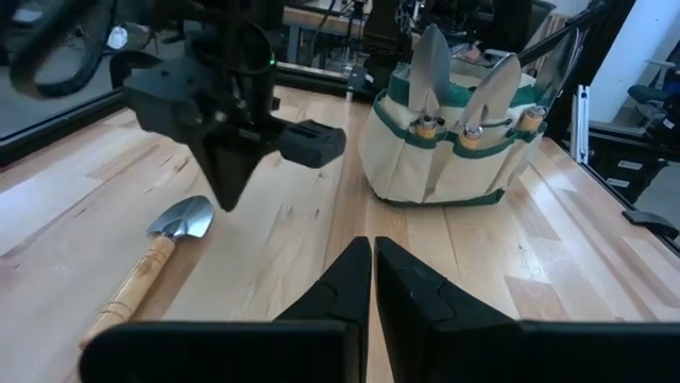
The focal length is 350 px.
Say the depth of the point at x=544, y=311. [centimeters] roughly 30.3 centimeters
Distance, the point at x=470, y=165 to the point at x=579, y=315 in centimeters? roughly 16.9 centimeters
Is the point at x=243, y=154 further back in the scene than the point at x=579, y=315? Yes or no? no
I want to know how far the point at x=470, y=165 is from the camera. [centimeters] roughly 36.0 centimeters
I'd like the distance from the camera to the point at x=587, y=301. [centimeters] roughly 32.1 centimeters
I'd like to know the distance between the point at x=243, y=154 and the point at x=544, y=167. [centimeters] roughly 54.1 centimeters
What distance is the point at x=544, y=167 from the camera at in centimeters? roughly 58.9 centimeters
